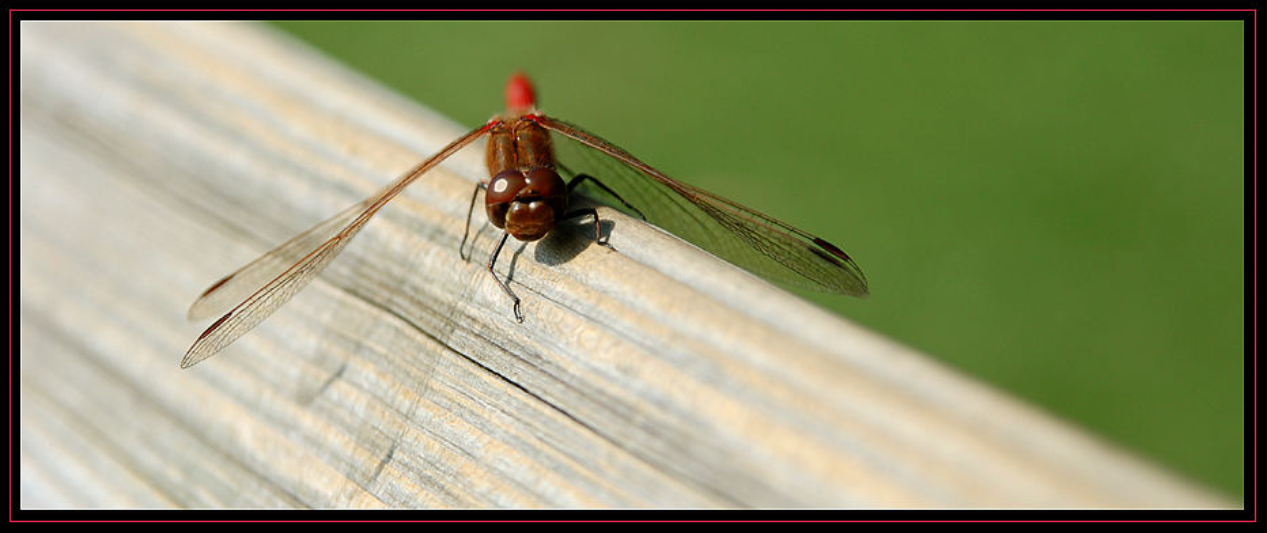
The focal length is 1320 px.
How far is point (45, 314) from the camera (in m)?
0.095
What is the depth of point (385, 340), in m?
0.083
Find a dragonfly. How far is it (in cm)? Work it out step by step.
Position in the image: (529, 215)
Edges: (203, 291), (839, 248)
Size in the image = √((839 - 203)² + (291 - 248)²) = 637 px
Actual size ≈ 5.2 cm
Distance from the camera = focal length · actual size / size in the image = 1320 · 5.2 / 637 = 10.8 cm
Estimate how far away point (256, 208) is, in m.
0.094
